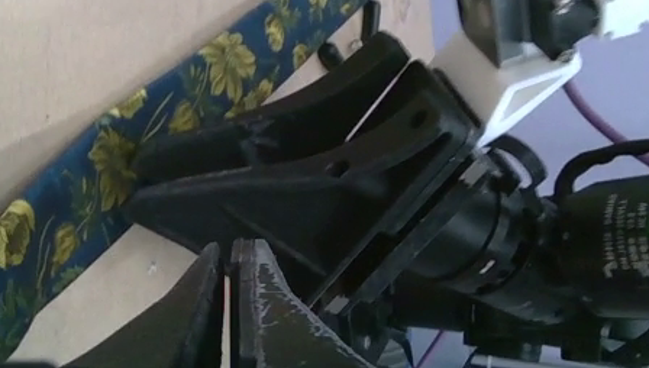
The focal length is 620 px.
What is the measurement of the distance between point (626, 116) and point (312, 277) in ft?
1.88

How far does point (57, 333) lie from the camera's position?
227 millimetres

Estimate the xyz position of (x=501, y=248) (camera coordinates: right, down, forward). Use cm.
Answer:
(7.3, 2.6, 26.9)

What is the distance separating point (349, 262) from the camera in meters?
0.24

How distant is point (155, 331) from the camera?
9.2 centimetres

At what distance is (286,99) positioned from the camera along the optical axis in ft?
0.85

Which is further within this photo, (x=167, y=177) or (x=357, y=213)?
(x=167, y=177)

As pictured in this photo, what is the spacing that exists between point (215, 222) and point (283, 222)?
2.7 cm

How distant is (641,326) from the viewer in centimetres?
30.7

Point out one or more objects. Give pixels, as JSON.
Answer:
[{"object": "tie", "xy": [81, 186]}]

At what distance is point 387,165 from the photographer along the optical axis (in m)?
0.21

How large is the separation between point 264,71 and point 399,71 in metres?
0.11

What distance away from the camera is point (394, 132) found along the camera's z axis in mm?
215

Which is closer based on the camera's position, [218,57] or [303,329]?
[303,329]

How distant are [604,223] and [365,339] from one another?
0.831 feet

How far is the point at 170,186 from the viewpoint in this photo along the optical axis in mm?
225

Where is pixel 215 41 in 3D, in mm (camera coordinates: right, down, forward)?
(-56, -72, 307)

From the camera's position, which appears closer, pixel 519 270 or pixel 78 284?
pixel 78 284
